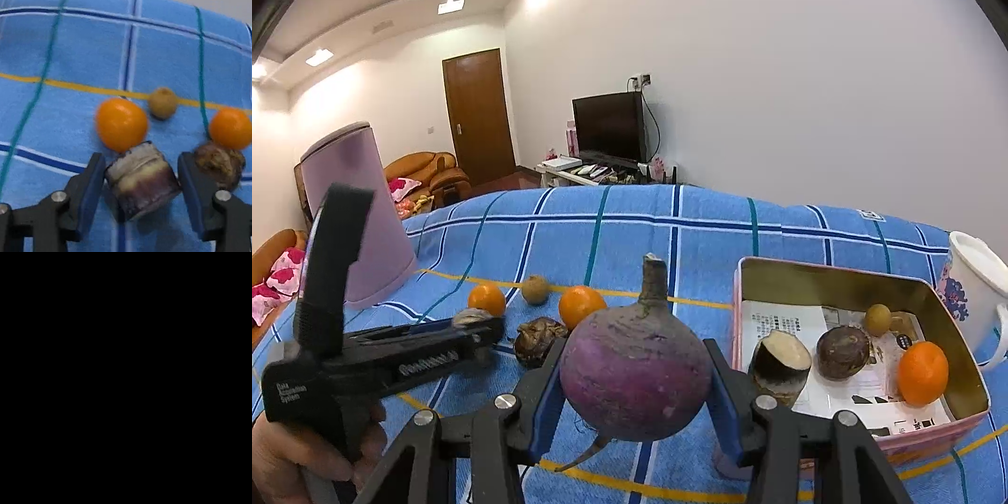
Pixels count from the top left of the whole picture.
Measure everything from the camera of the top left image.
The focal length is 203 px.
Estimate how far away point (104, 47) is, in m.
0.192
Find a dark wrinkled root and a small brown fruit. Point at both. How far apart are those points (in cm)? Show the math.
Dark wrinkled root: pixel (219, 165), depth ≈ 12.4 cm
Small brown fruit: pixel (162, 103), depth ≈ 16.8 cm
Offset across the image ≈ 5.5 cm
Depth offset = 16.8 − 12.4 = 4.4 cm
Straight-line distance = √(offset across the image² + depth offset²) = √(5.5² + 4.4²) = 7.0 cm
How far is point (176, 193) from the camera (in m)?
0.099
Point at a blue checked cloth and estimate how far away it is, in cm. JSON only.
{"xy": [47, 128], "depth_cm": 14.2}
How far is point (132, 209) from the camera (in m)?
0.093
